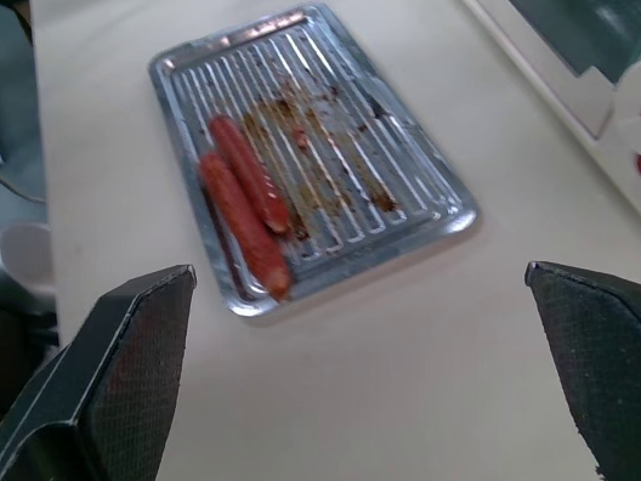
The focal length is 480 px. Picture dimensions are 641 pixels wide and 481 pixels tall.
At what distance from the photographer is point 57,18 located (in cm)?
41.5

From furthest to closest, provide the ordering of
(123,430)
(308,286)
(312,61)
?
(312,61)
(308,286)
(123,430)

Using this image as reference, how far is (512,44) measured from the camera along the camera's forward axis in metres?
0.29

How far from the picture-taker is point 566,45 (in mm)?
243

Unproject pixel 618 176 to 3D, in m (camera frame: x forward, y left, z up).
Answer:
(0.229, -0.138, 0.029)

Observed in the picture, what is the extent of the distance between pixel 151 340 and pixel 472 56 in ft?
1.04

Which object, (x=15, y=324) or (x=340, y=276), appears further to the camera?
(x=15, y=324)

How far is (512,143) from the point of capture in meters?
0.29

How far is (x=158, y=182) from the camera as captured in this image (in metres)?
0.30

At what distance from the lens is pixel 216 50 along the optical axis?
1.194 feet

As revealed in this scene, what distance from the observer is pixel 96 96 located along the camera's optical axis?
352mm

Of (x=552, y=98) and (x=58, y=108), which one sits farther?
(x=58, y=108)

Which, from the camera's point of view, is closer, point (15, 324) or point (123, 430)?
point (123, 430)

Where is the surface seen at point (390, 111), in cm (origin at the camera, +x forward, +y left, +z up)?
(31.2, -4.4, 8.3)

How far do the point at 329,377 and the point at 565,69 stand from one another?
192 mm

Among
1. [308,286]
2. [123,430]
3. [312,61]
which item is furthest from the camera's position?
[312,61]

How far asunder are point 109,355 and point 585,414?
7.8 centimetres

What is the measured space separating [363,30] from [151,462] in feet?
1.15

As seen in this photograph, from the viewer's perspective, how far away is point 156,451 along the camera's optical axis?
74 millimetres

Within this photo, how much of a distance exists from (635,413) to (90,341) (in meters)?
0.08

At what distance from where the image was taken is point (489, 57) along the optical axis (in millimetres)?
325

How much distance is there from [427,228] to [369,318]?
61mm

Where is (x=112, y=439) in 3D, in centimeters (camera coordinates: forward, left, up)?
(6.0, 2.7, -2.6)
